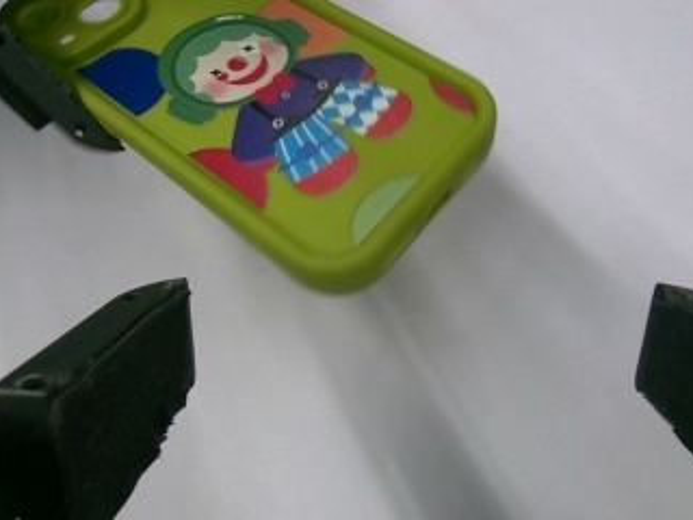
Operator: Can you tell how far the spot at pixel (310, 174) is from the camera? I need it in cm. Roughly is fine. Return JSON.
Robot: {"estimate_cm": 12}
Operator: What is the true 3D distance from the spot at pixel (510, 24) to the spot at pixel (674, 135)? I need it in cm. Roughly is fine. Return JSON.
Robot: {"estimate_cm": 10}
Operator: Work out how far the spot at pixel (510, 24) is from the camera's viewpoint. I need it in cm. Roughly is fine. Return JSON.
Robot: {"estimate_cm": 24}
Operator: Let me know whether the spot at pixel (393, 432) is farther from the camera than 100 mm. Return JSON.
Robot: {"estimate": true}
